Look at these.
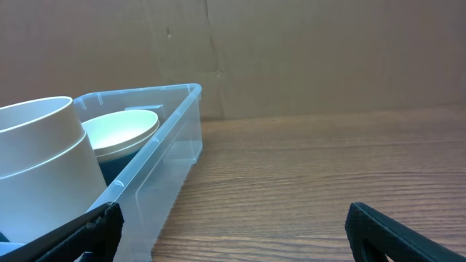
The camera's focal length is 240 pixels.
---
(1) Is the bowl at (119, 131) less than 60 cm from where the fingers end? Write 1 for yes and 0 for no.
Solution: 1
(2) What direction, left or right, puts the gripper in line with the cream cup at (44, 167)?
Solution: Left.
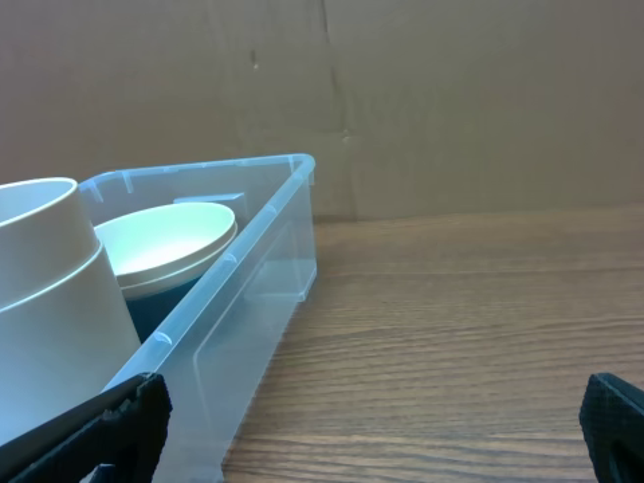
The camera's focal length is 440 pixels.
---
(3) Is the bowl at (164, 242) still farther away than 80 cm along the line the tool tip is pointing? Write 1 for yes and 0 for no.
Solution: 0
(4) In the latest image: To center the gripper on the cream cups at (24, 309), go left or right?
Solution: The cream cups at (24, 309)? left.
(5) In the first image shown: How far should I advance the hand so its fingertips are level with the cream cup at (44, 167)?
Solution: Around 7.1 cm forward.
